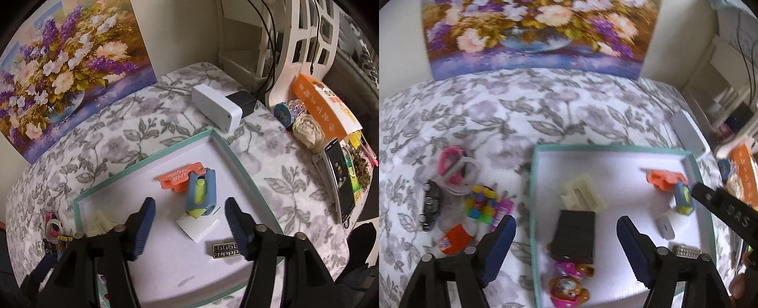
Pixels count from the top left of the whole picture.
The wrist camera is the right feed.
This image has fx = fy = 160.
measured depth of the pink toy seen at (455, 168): 16.9 cm
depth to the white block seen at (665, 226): 19.1 cm
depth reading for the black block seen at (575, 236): 14.2 cm
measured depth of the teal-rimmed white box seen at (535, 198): 18.7 cm
